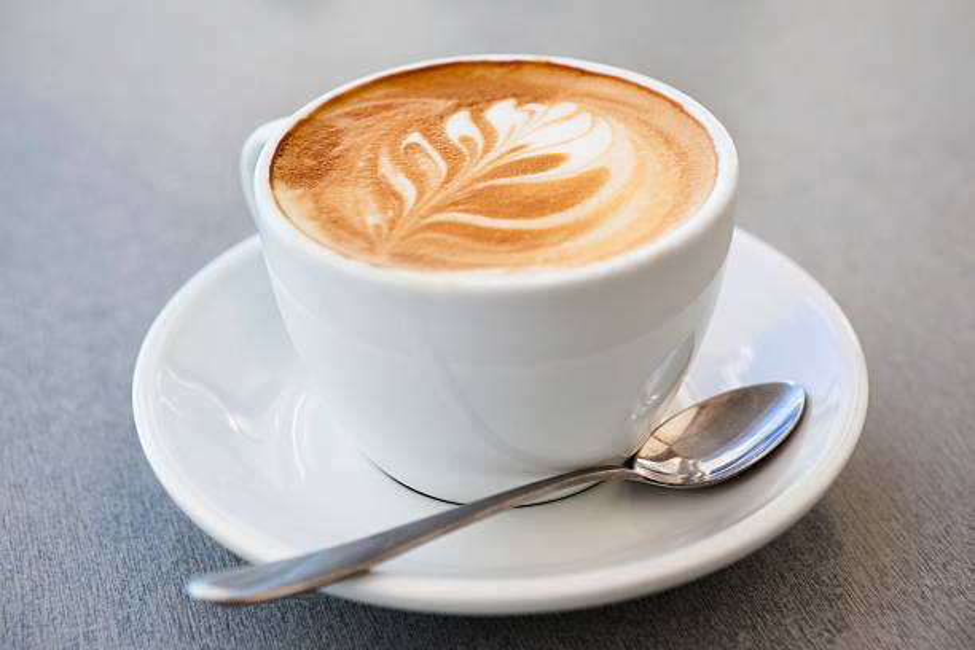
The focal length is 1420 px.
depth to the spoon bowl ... 29.7 cm
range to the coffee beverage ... 29.5 cm
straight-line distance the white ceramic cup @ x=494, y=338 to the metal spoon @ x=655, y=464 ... 5.5 cm
